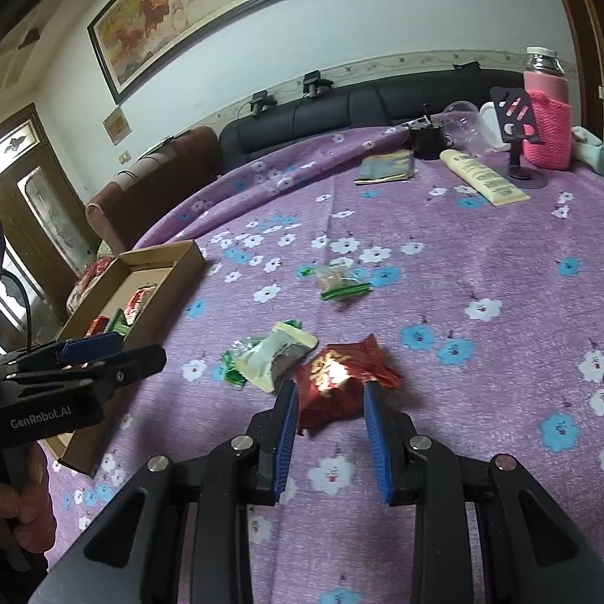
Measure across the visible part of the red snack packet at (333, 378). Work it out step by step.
Real span ≈ 4.2 cm
Opposite edges: (318, 354), (356, 415)
Apparent span = √((356 - 318)² + (415 - 354)²) = 72 px
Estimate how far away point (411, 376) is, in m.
0.17
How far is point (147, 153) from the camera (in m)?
1.14
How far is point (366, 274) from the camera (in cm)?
23.8
